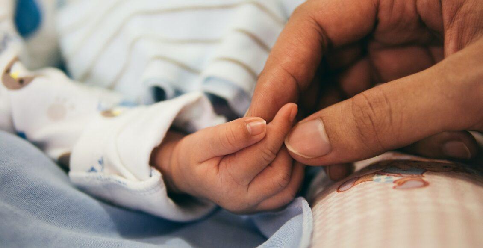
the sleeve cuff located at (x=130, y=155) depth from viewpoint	15 cm
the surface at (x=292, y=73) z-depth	14 cm
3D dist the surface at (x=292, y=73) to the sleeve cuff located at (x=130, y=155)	6 cm
